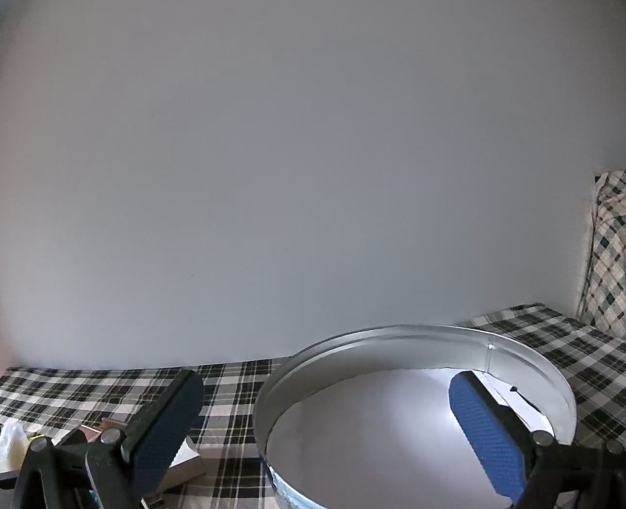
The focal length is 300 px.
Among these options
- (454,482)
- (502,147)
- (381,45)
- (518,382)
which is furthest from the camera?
(502,147)

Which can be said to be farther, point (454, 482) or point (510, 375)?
point (510, 375)

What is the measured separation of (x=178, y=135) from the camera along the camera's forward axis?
0.371 meters

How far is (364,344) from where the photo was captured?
12.81 inches

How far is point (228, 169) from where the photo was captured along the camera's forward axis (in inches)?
15.23

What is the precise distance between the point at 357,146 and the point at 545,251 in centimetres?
43.6

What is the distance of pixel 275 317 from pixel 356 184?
221 mm

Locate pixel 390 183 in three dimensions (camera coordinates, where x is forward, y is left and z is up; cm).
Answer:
(41.5, -11.2, 10.4)

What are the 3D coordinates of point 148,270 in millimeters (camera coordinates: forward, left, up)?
(389, 241, -18)

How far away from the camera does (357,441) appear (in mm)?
220

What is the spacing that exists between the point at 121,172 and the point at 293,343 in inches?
14.57

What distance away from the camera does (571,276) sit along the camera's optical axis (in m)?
0.492

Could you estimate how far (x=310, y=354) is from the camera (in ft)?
0.963

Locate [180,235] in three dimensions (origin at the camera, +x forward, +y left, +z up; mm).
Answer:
(390, 186, 30)

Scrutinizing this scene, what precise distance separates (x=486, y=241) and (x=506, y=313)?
0.145 metres

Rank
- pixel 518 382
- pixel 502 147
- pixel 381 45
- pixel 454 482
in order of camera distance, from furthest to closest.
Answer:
1. pixel 502 147
2. pixel 381 45
3. pixel 518 382
4. pixel 454 482

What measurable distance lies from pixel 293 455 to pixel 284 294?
0.793 ft

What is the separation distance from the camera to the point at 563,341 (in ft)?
1.063

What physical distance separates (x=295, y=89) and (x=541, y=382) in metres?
0.461

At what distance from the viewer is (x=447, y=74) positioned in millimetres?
397

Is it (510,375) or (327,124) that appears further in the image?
(327,124)

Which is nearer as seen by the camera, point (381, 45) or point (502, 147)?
point (381, 45)

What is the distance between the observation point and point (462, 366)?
0.988ft
